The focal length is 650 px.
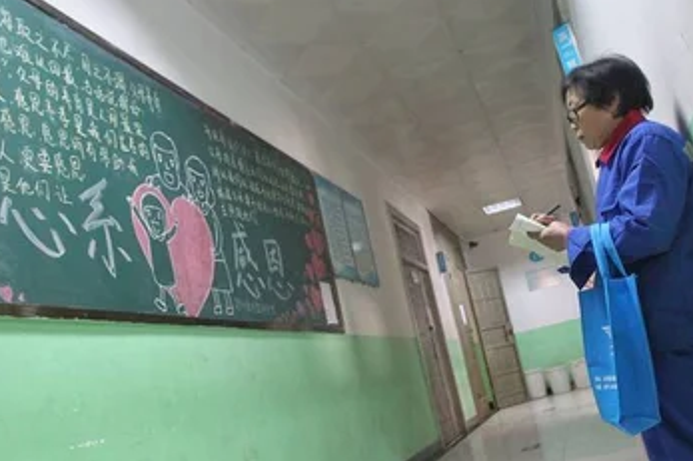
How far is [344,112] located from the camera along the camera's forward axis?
5252 millimetres

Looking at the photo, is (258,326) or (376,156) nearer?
(258,326)

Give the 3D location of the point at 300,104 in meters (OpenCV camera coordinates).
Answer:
(-0.32, -0.89, 4.73)

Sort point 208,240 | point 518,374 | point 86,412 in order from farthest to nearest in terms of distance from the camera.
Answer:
point 518,374 → point 208,240 → point 86,412

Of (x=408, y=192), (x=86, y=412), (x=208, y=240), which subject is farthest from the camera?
(x=408, y=192)

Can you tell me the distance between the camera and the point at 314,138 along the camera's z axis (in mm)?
4777

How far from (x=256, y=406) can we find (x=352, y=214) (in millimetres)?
2456

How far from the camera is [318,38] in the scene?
4143mm

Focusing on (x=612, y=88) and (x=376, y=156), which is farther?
(x=376, y=156)

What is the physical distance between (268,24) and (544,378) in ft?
25.4

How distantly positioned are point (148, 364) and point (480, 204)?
23.9 feet

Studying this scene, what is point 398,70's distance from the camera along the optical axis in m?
4.80

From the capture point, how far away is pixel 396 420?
4420 millimetres

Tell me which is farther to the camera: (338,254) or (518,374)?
(518,374)

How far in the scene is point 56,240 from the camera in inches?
77.8

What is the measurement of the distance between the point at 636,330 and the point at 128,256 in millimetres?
1672

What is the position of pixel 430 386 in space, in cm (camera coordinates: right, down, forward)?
(75, 140, 567)

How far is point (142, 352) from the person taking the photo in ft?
7.06

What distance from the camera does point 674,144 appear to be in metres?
1.28

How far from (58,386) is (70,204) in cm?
59

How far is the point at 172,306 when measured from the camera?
2.39 metres

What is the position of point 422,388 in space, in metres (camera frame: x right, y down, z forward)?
(0.65, 1.34, 5.37)

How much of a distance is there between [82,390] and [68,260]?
1.31ft
